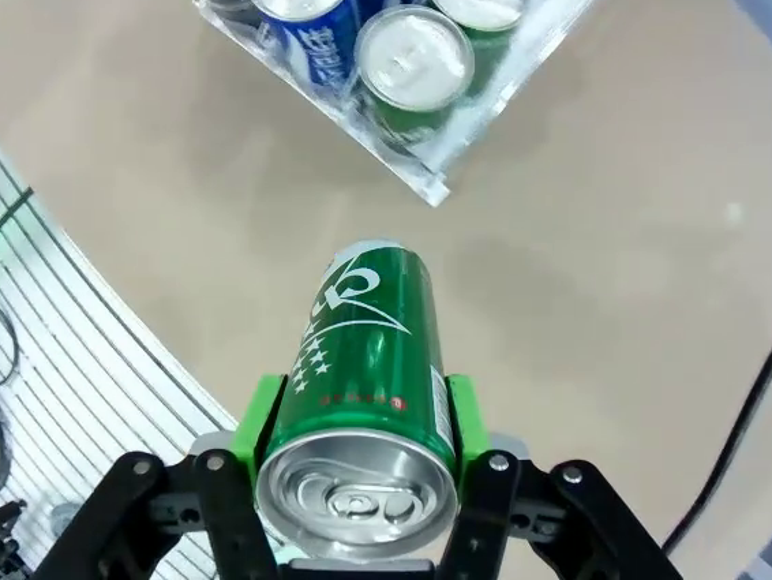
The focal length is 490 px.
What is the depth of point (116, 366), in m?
0.517
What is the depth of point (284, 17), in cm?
21.7
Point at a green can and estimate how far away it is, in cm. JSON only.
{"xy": [353, 483], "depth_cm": 10.2}
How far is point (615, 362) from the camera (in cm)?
33.8
